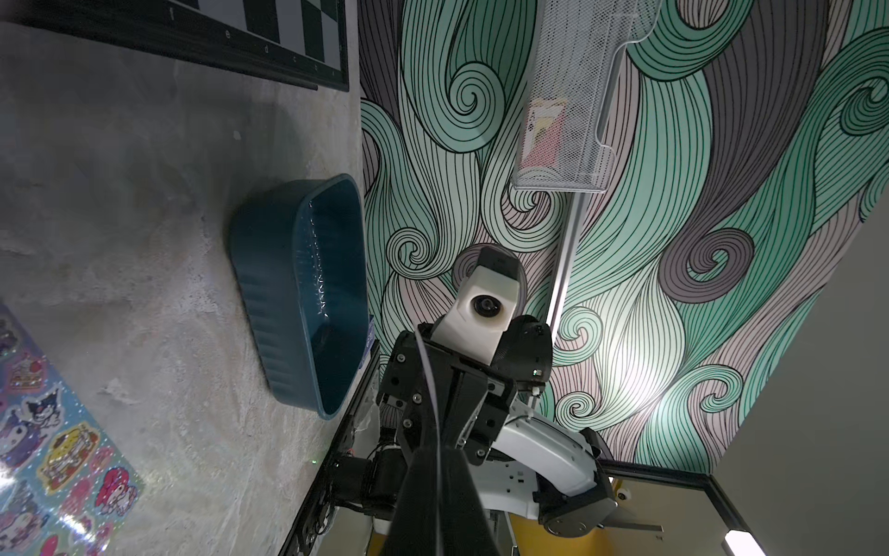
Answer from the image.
Reaching the dark teal storage box seen at (297, 228) means the fingers travel 11.6 centimetres left, 1.0 centimetres up and 18.5 centimetres forward.
From the end effector fingertips to the sticker sheet seen at (69, 481) it is 21.4 centimetres.
